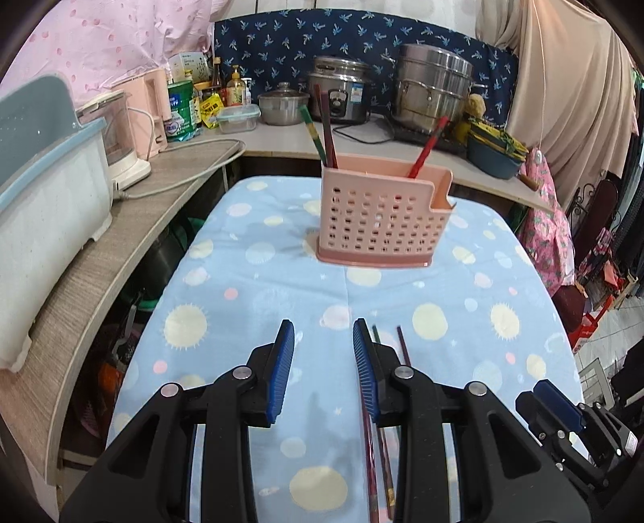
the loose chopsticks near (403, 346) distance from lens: 272 millimeters.
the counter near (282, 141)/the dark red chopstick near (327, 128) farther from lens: The counter.
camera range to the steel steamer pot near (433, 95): 594 millimeters.
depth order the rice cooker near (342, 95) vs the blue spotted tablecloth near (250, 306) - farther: The rice cooker.
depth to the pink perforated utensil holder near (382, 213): 301 millimeters.
